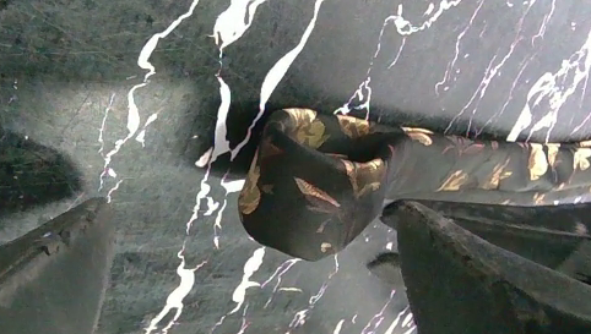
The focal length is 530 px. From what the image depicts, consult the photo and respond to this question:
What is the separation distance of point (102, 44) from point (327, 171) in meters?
0.069

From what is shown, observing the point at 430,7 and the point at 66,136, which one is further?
the point at 430,7

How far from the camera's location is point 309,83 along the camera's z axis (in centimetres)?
18.8

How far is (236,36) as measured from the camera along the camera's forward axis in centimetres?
15.7

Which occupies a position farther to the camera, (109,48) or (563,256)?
(563,256)

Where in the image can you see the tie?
(310, 190)

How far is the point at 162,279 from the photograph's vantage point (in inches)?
7.69

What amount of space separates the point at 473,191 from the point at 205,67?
189mm

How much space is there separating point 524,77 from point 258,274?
17.6 centimetres

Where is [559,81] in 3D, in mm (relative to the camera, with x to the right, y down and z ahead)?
(155, -51, 318)

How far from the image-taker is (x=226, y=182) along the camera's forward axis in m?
0.188

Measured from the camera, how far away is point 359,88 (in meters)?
0.207

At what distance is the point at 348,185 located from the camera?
15.0cm

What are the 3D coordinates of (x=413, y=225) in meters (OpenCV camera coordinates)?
(0.029, 0.014, 0.134)

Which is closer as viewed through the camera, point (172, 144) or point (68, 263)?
point (68, 263)

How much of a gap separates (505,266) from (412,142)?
0.402 ft

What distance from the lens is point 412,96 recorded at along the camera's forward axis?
232mm

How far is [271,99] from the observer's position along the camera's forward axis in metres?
0.181
